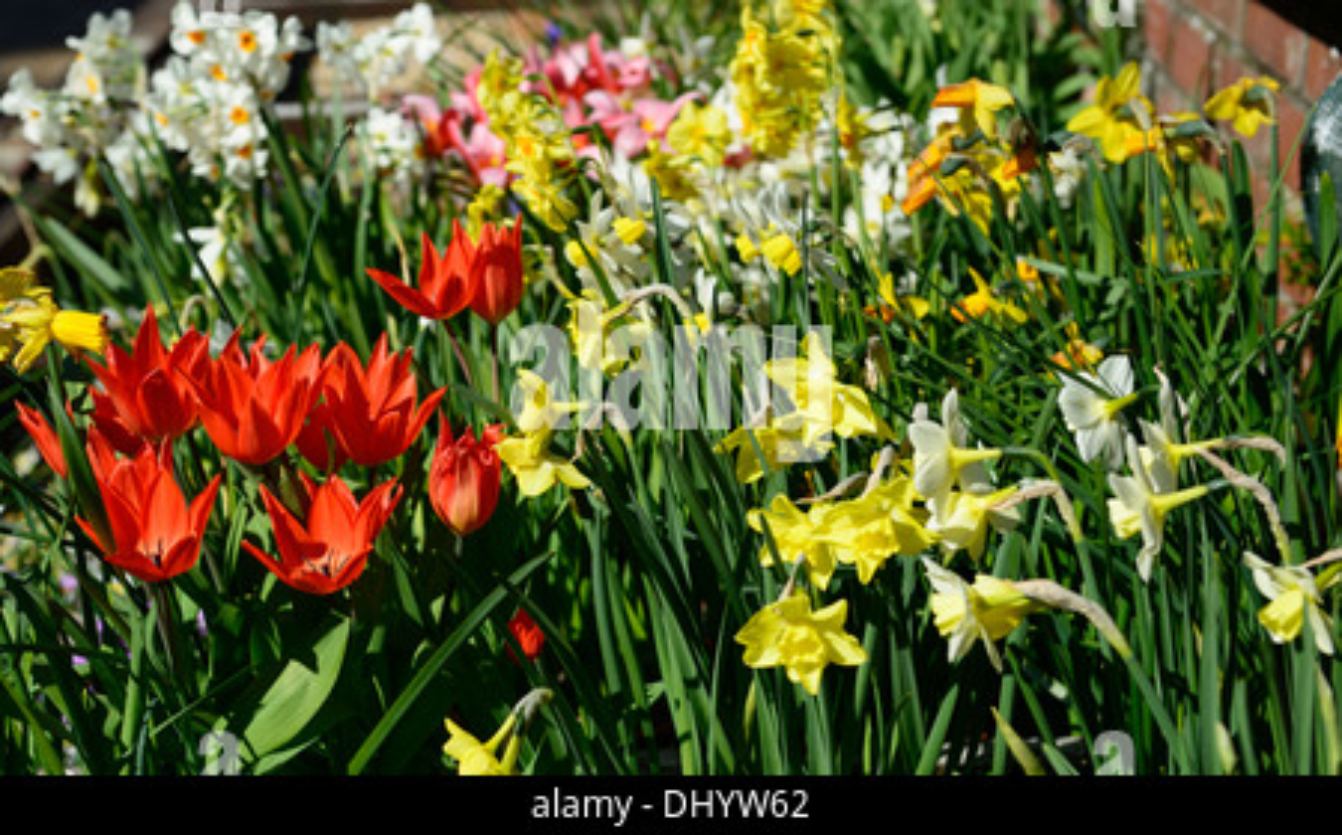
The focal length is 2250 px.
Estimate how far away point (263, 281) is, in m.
1.89
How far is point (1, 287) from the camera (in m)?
1.35
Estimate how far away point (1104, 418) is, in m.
1.13
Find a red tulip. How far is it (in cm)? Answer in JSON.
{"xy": [326, 535], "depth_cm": 123.3}
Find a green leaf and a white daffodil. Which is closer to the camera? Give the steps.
Green leaf: pixel (296, 693), depth ≈ 127.8 cm
White daffodil: pixel (1146, 505), depth ≈ 108.6 cm
Comparison: 108.6 < 127.8
Closer to the camera: white daffodil
